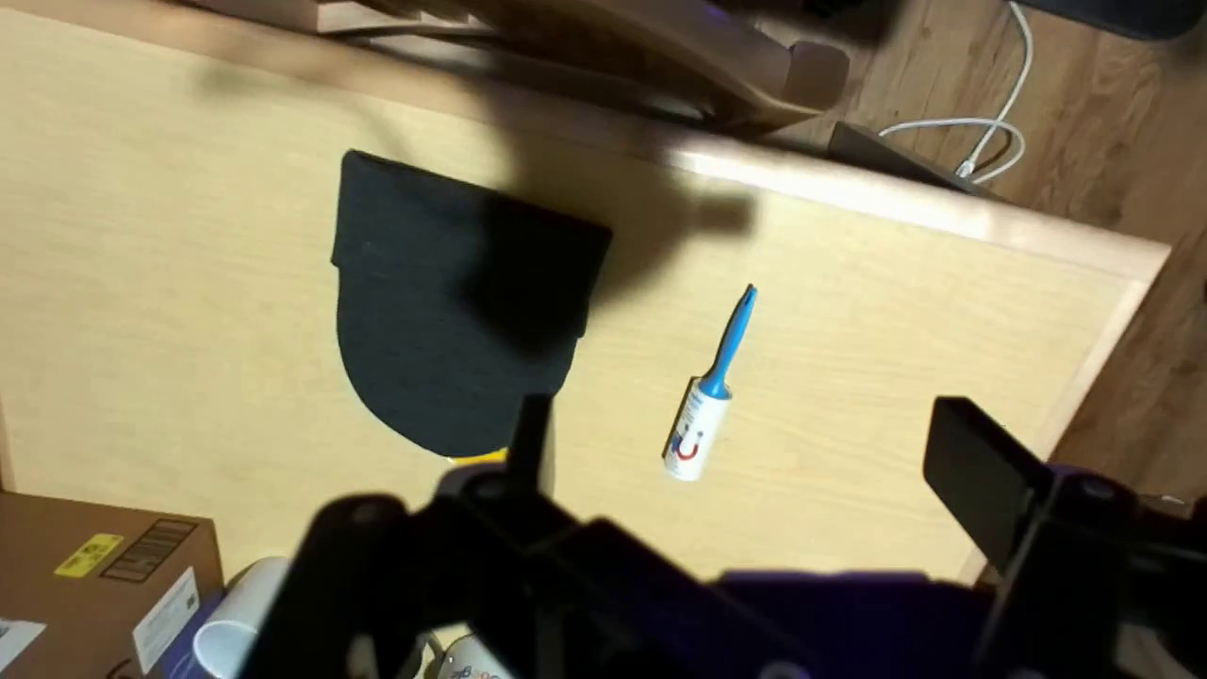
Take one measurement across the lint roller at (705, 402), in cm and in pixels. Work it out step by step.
Physical size ≈ 16.1 cm
Opposite edges: (677, 477), (751, 285)
Size in pixels = √((751 - 677)² + (477 - 285)²) = 206 px
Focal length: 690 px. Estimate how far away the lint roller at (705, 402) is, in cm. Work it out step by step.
Depth = focal length × physical size / size in pixels = 690 × 16.1 / 206 = 53.9 cm
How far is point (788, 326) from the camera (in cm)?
52.5
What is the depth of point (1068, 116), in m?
1.181
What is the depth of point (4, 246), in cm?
55.1
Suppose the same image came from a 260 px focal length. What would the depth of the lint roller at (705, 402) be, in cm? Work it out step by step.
Depth = focal length × physical size / size in pixels = 260 × 16.1 / 206 = 20.3 cm
